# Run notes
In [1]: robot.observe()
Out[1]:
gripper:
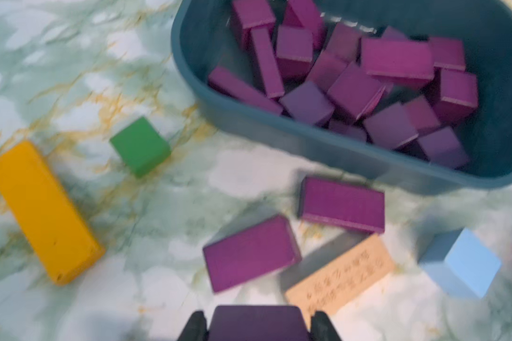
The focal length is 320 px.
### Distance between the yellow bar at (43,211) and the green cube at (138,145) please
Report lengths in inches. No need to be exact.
3 inches

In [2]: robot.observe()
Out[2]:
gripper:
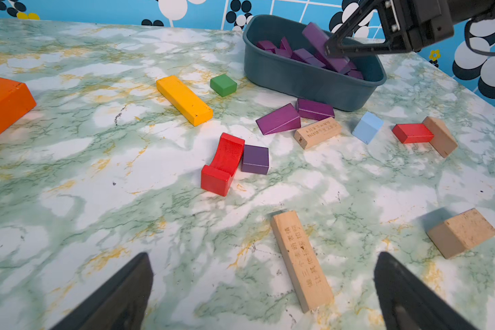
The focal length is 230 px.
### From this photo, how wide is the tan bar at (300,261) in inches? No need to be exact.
1 inch

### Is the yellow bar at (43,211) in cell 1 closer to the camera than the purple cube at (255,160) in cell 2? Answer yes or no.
yes

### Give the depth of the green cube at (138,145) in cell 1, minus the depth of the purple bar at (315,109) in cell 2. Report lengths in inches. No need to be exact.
-6 inches

